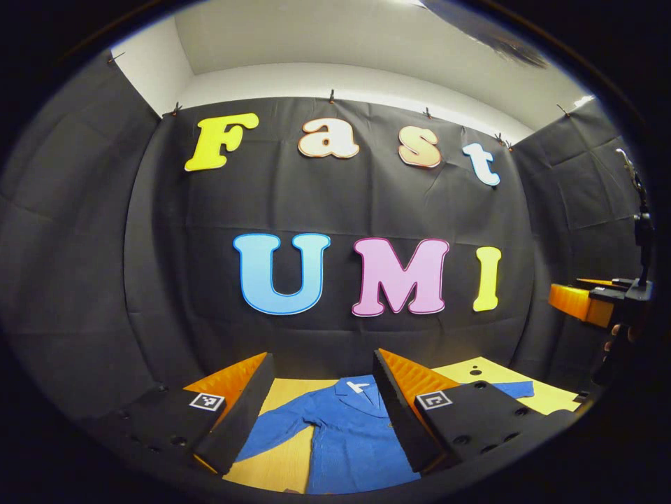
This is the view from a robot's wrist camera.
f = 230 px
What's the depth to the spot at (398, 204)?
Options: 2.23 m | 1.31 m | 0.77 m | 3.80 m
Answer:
0.77 m
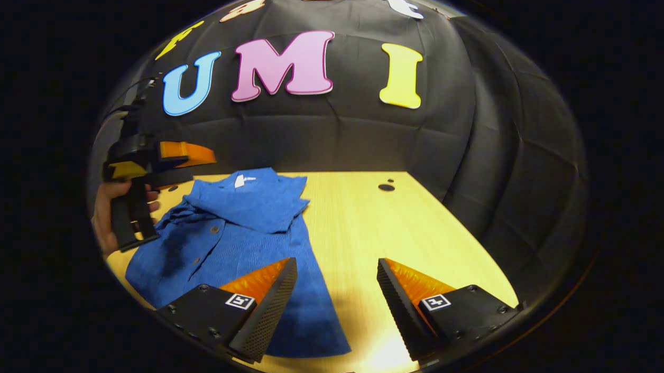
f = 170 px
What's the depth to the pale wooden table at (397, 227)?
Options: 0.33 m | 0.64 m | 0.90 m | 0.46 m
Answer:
0.33 m
